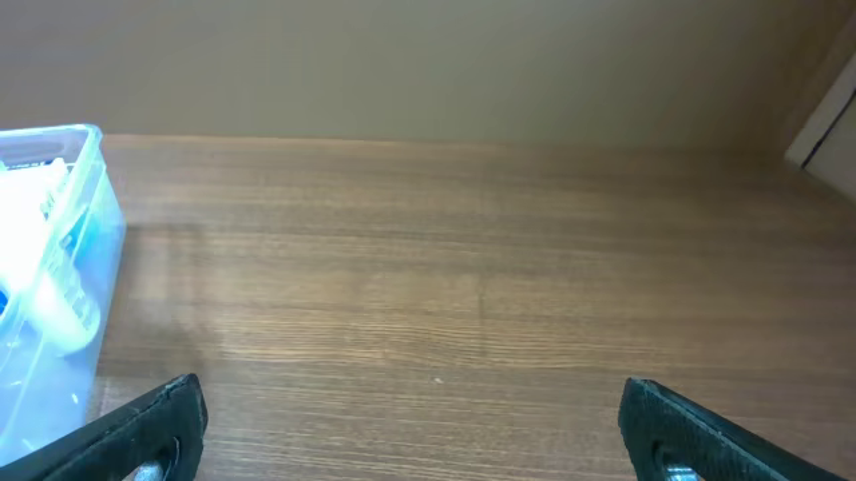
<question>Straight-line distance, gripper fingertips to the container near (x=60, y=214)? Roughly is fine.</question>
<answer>286 mm</answer>
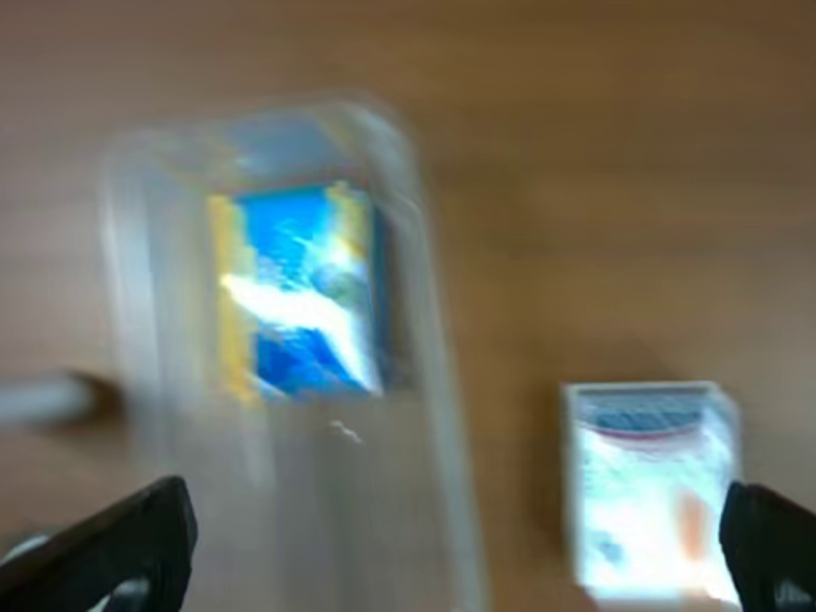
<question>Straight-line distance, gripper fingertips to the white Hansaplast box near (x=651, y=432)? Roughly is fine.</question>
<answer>222 mm</answer>
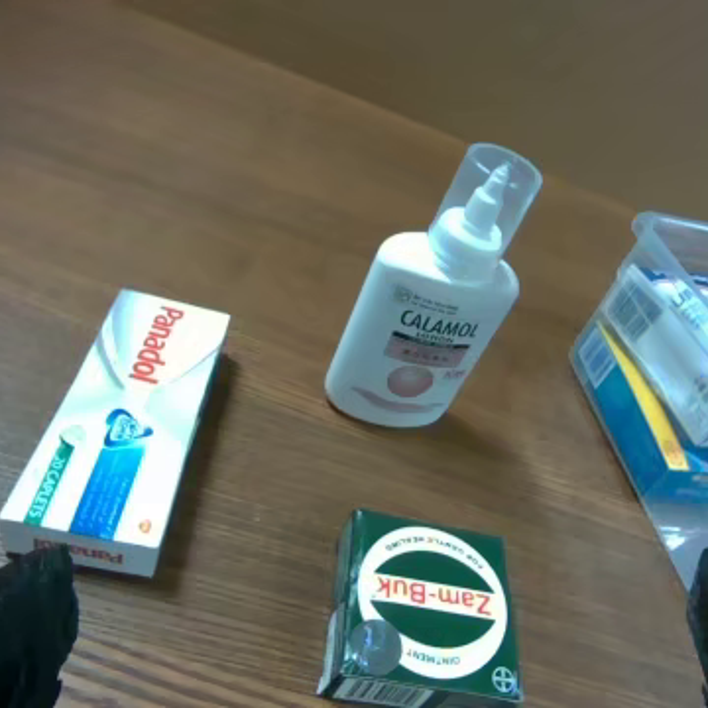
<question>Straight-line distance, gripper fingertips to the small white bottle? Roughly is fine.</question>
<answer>168 mm</answer>
